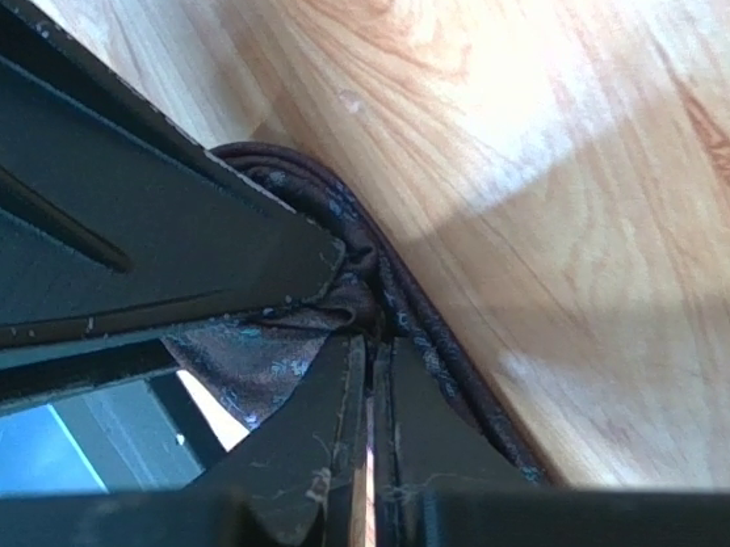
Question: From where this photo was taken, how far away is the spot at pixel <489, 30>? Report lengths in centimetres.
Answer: 11.2 centimetres

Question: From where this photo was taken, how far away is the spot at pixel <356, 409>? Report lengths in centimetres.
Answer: 11.0 centimetres

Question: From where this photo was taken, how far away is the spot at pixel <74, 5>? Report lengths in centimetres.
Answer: 19.3 centimetres

